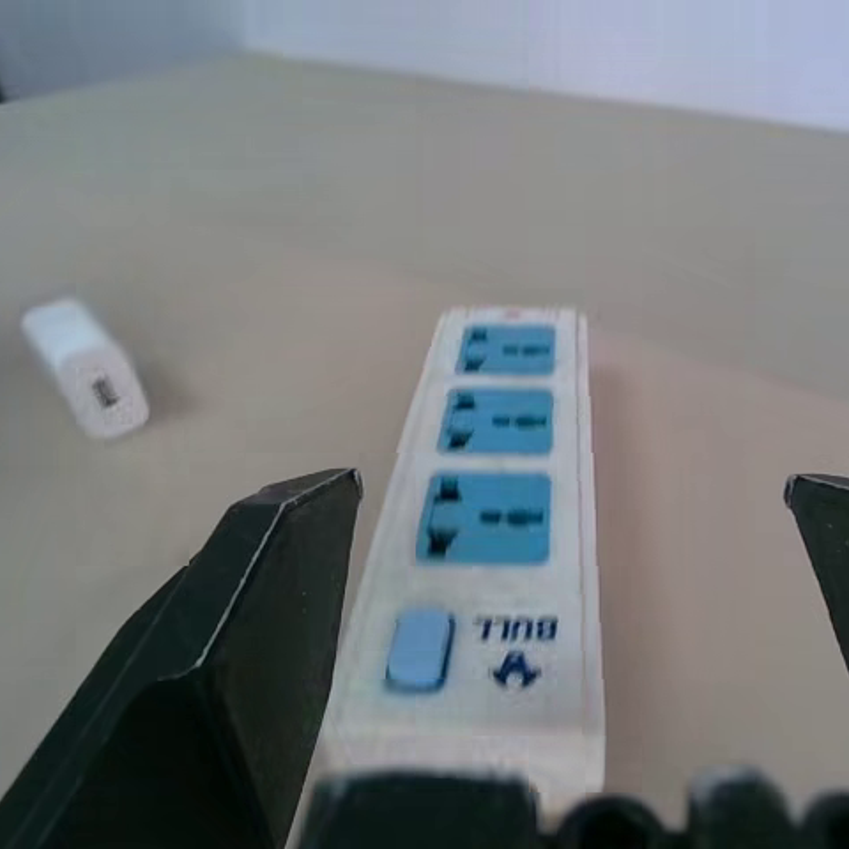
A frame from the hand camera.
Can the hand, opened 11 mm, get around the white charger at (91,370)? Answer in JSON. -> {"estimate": false}
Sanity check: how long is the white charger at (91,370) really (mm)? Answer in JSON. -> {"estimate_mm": 57}
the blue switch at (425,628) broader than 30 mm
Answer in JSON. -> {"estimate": false}
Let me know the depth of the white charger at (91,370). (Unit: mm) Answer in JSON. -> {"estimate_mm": 245}
